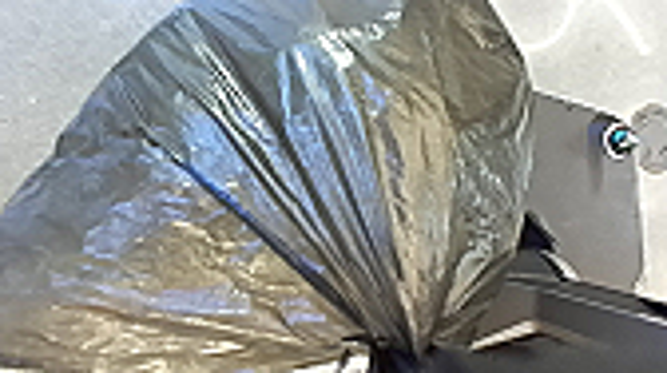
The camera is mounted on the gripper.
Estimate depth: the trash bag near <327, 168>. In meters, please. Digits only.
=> 0.13
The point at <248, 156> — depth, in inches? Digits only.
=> 5
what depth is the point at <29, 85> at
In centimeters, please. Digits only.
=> 59
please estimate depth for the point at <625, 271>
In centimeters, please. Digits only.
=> 55
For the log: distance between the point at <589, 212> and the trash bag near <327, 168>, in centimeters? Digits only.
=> 57
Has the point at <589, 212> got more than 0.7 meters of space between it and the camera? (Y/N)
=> N
